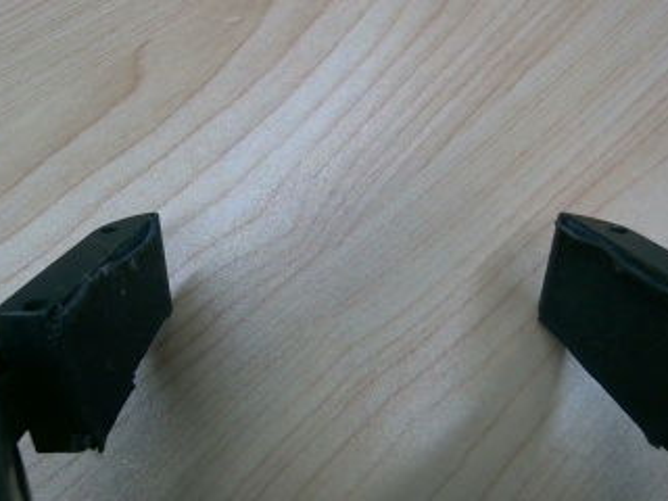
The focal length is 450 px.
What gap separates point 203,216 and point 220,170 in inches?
0.52

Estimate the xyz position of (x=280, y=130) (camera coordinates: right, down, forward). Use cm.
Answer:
(-1.4, -3.1, 11.9)

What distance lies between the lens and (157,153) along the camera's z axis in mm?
115

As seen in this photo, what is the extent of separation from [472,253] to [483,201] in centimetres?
1.5

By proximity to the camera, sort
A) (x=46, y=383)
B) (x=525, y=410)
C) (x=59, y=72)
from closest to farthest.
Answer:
(x=46, y=383)
(x=525, y=410)
(x=59, y=72)

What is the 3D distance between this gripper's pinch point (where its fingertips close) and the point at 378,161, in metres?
0.02

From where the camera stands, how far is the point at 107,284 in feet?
0.23

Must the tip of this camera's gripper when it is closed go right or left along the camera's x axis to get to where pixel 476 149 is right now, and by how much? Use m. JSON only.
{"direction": "right", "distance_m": 0.035}

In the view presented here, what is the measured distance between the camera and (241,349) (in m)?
0.10

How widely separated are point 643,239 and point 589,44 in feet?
0.27

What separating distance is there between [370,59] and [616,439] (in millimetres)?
110

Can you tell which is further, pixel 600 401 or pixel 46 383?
pixel 600 401

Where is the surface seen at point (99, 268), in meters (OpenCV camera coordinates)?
(-0.036, 0.003, 0.068)

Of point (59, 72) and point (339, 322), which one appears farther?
point (59, 72)

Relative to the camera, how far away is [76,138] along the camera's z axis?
11.6cm

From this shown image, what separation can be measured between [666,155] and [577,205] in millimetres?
31

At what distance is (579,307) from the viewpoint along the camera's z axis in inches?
3.28

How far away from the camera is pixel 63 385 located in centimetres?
6.0

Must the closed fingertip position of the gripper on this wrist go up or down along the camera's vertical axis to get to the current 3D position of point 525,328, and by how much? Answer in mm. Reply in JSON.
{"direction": "down", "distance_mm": 22}

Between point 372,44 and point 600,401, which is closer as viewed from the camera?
point 600,401

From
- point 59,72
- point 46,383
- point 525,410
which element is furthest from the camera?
point 59,72

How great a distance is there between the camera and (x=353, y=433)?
0.293 feet

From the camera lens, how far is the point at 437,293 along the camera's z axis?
0.334ft

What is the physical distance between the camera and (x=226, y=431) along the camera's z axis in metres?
0.09

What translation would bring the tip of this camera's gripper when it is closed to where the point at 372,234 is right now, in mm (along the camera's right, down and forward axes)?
(7, 1, -1)

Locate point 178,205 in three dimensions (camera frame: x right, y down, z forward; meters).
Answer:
(-0.038, -0.011, 0.109)

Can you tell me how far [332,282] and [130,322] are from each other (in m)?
0.04
